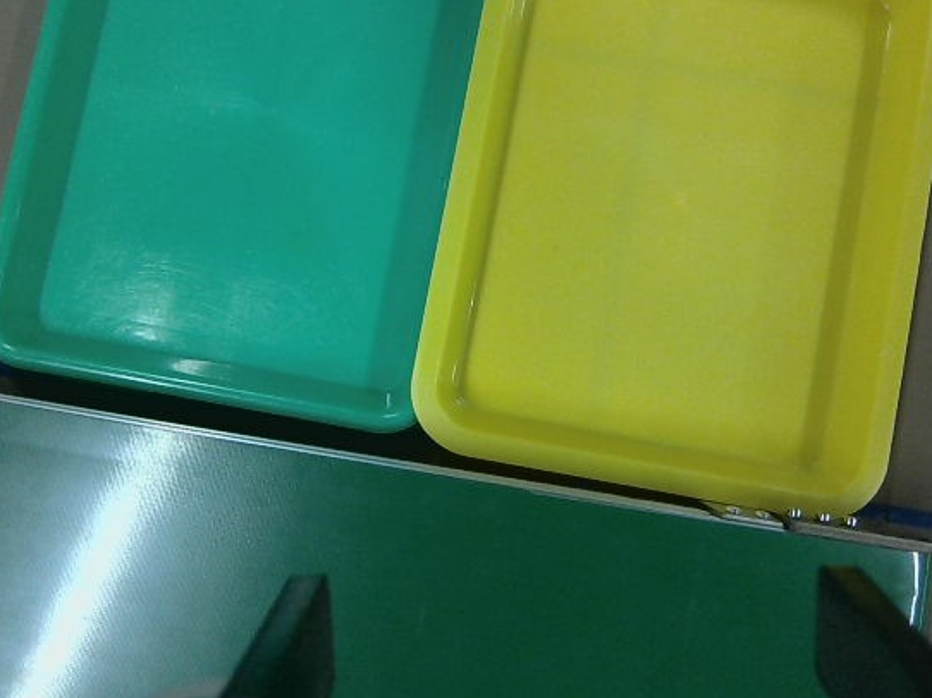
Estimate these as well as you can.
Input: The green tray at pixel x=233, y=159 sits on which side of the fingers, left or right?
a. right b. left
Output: b
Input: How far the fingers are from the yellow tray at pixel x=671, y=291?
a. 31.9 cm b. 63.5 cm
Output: a
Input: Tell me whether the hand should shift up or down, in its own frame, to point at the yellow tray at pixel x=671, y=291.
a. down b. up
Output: b
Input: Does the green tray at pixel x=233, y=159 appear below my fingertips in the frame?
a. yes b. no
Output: b
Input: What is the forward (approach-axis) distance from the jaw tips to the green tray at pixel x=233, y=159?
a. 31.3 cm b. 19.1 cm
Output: a
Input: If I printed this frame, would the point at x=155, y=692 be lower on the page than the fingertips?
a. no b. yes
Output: b
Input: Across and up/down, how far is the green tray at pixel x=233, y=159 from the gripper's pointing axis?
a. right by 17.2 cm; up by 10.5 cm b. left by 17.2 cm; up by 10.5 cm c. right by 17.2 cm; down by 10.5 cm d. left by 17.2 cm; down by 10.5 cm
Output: b
